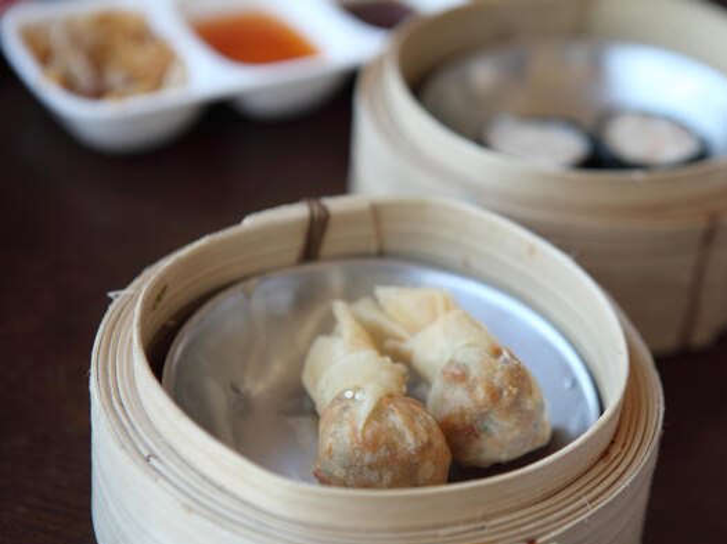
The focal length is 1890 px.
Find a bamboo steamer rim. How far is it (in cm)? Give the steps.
Location: (254, 530)
Edge pixels: (96, 481), (640, 514)
Apparent size = sqrt((640 - 96)^2 + (514 - 481)^2) = 545 px
Actual size: about 11.5 cm
Distance = focal length * actual size / apparent size = 1890 * 11.5 / 545 = 39.9 cm
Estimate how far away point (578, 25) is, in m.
0.62
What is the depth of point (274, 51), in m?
0.61
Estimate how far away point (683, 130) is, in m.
0.59
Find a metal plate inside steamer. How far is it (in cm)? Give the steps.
Location: (280, 334)
Edge pixels: (168, 363), (575, 355)
Apparent size = sqrt((575 - 168)^2 + (363 - 355)^2) = 407 px
Actual size: about 9.8 cm
Distance = focal length * actual size / apparent size = 1890 * 9.8 / 407 = 45.5 cm
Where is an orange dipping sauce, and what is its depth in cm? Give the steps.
Location: (254, 38)
Edge pixels: (193, 26), (316, 50)
Apparent size = sqrt((316 - 193)^2 + (50 - 26)^2) = 125 px
Actual size: about 4.1 cm
Distance = focal length * actual size / apparent size = 1890 * 4.1 / 125 = 62.0 cm
